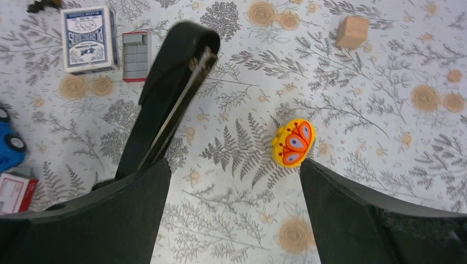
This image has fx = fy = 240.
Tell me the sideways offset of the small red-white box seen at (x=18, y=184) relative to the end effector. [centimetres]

left 27.8

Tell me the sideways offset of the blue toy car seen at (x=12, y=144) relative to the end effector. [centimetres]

left 28.7

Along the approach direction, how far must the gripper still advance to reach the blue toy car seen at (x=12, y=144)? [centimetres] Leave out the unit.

10.3

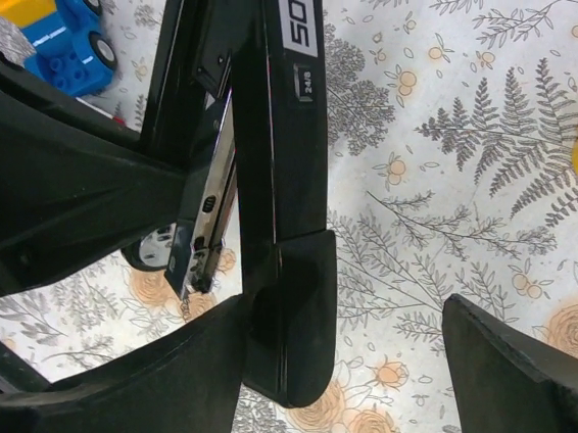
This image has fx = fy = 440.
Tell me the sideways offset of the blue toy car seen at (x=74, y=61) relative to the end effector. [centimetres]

left 20.1

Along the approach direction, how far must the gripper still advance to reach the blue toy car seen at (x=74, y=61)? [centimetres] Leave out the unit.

23.1

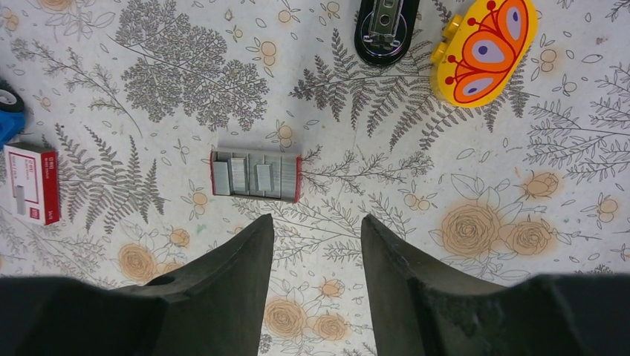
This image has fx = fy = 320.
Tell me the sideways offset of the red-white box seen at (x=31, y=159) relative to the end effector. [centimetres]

left 24.3

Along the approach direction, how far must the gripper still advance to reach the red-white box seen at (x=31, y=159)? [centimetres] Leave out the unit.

10.5

